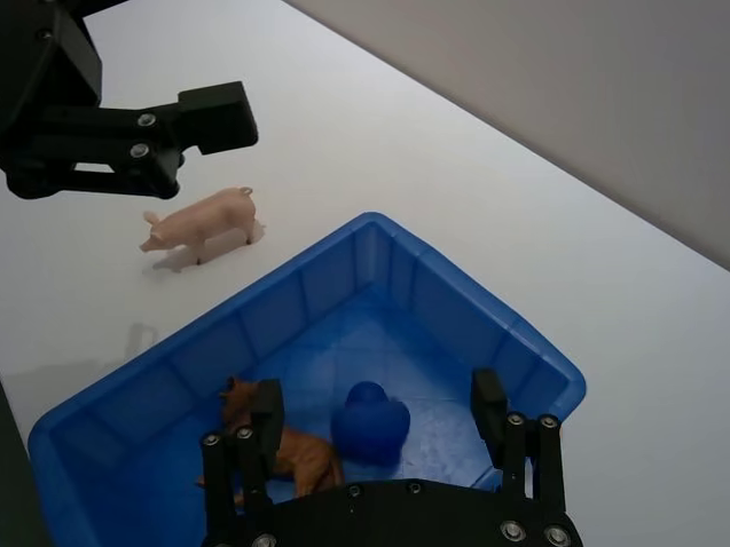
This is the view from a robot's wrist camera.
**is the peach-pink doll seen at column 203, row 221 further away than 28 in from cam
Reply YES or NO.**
NO

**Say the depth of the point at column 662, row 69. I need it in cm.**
34.9

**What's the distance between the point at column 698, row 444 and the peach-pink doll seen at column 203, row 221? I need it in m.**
0.381

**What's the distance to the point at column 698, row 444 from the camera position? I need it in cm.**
29.1

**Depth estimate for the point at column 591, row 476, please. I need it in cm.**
28.0

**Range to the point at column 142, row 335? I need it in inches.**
13.3

